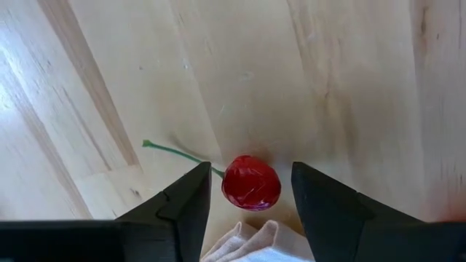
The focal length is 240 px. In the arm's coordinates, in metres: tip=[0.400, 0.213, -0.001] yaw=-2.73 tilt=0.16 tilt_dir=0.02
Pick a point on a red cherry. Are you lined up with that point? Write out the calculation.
Red cherry: at (251, 183)
Spot straight below the gripper: (256, 175)
Error right in the image ≈ -0.002 m
Error up in the image ≈ -0.001 m
Image right, in the arm's axes = (cos(yaw), sin(yaw)) = (cos(-2.73), sin(-2.73)) = (-0.916, -0.400)
Image up, in the arm's axes = (-sin(yaw), cos(yaw)) = (0.400, -0.916)
Move = error right * image right + error up * image up = -0.002 * (-0.916, -0.400) + (-0.001) * (0.400, -0.916) = (0.001, 0.002) m
Goal = tip + move = (0.400, 0.213) + (0.001, 0.002) = (0.401, 0.215) m
Distance to move = sqrt(0.001^2 + 0.002^2) = 0.002 m
Lined up (within 0.02 m)? 0.002 < 0.02, so yes
